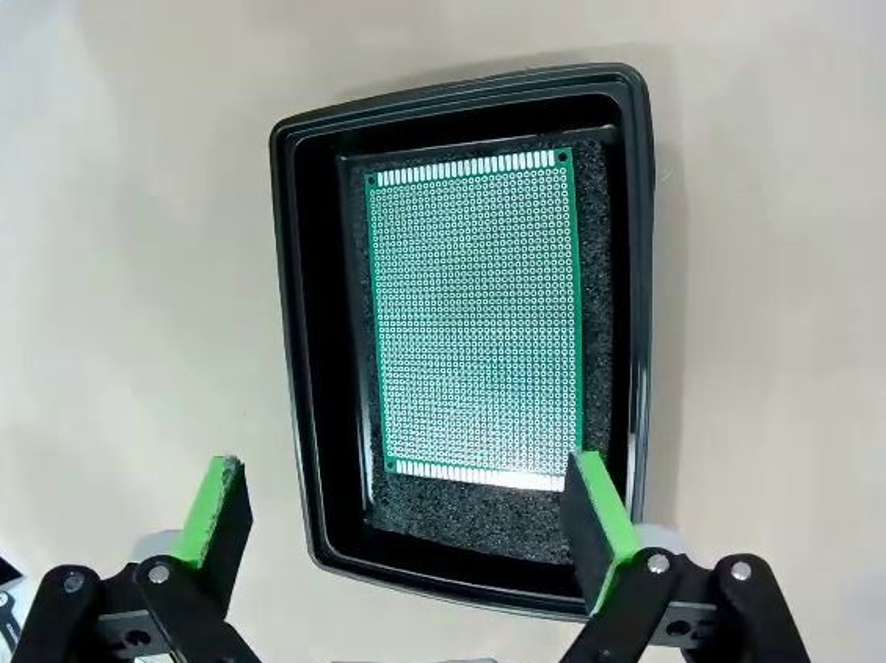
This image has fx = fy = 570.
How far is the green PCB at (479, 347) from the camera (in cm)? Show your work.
Physical size ≈ 12.1 cm
Opposite edges: (468, 159), (488, 483)
Apparent size = √((488 - 468)² + (483 - 159)²) = 325 px
Distance = focal length · physical size / apparent size = 570 · 12.1 / 325 = 21.2 cm
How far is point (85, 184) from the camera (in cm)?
33.0
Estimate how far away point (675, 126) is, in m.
0.171
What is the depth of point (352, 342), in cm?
23.0
